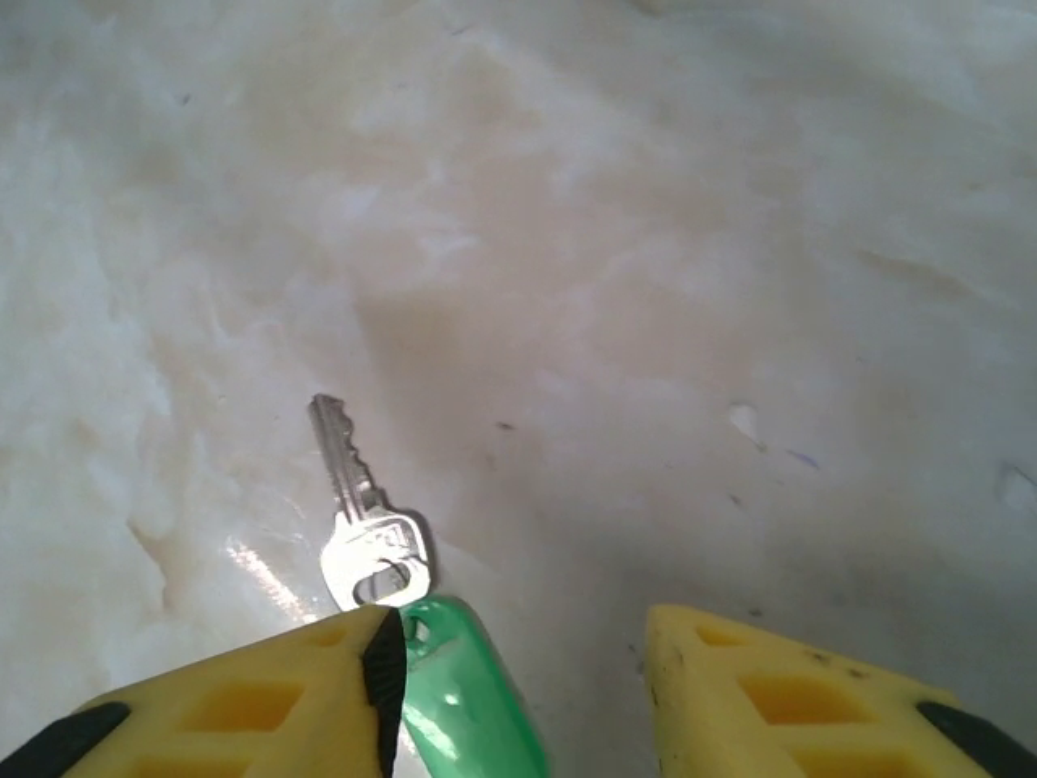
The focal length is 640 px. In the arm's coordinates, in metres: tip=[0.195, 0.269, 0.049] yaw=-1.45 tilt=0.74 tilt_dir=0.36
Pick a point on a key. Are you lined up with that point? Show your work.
Key: pixel (370, 525)
Going straight down, the gripper lands at: (562, 617)
Gap right in the image ≈ -0.042 m
Gap up in the image ≈ 0.019 m
Image right, in the arm's axes = (cos(yaw), sin(yaw)) = (cos(-1.45), sin(-1.45)) = (0.121, -0.993)
Image up, in the arm's axes = (-sin(yaw), cos(yaw)) = (0.993, 0.121)
Move = gap right × image right + gap up × image up = -0.042 × (0.121, -0.993) + 0.019 × (0.993, 0.121) = (0.014, 0.044) m
New position = tip + move = (0.195, 0.269) + (0.014, 0.044) = (0.209, 0.313) m
Length of the move = √(0.014² + 0.044²) = 0.046 m
Lined up (within 0.02 m)? 0.046 ≥ 0.02, so no
